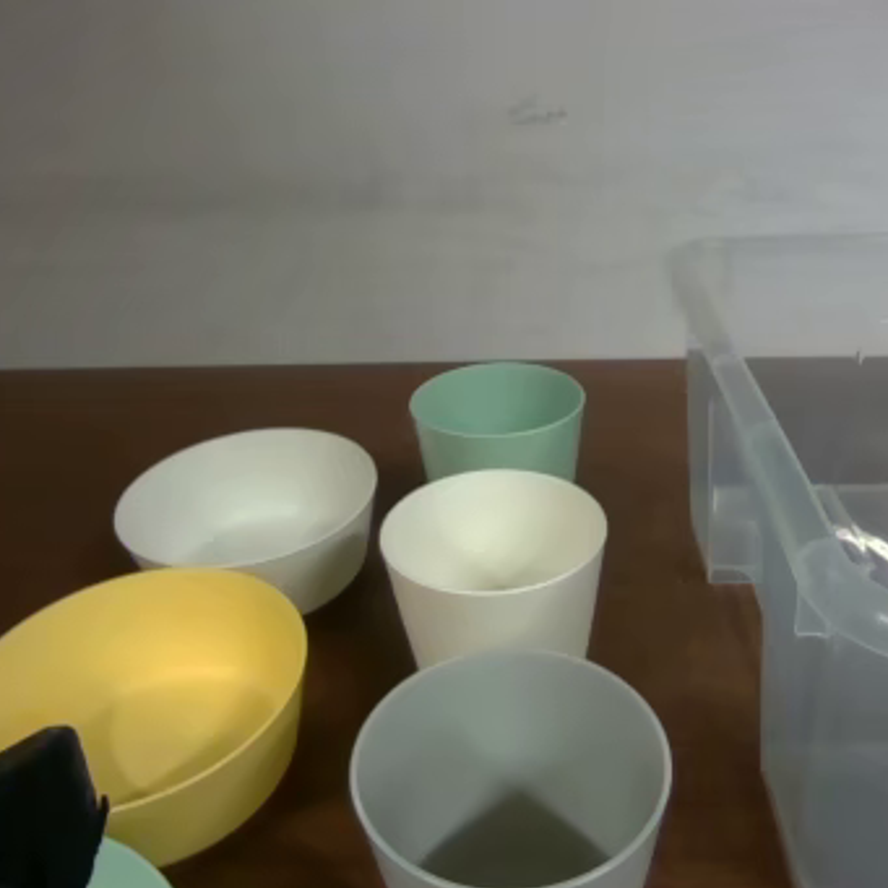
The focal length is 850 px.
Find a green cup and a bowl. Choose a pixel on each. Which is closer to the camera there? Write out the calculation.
Green cup: pixel (496, 412), depth ≈ 41.0 cm
Bowl: pixel (154, 662), depth ≈ 34.2 cm
Compare the depths: 34.2 < 41.0
Closer: bowl
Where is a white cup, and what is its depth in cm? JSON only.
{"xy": [490, 537], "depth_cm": 33.1}
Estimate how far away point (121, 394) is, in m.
0.617
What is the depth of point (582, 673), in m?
0.234
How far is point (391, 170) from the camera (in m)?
0.577
